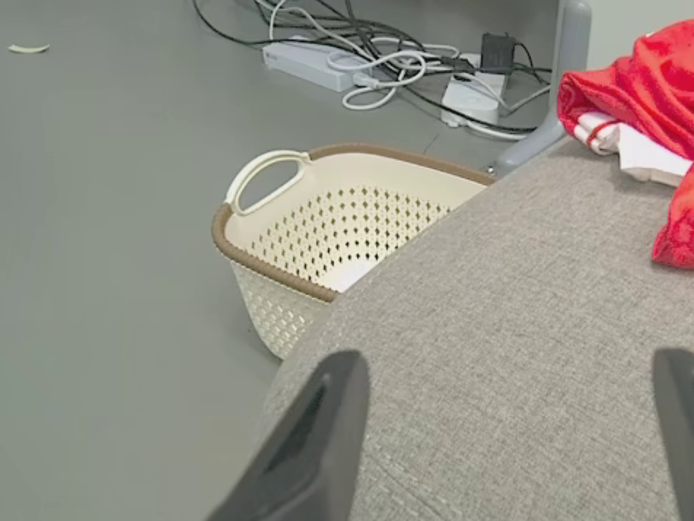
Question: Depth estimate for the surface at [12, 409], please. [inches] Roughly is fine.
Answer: 29 in

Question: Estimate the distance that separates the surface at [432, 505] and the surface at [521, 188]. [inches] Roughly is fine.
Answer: 7 in

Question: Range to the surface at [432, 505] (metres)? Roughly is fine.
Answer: 0.21 m

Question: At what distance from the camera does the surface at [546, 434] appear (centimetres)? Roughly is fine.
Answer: 21 cm

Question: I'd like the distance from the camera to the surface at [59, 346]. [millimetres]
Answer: 804 mm

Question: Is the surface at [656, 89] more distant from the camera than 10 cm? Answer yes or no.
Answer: yes

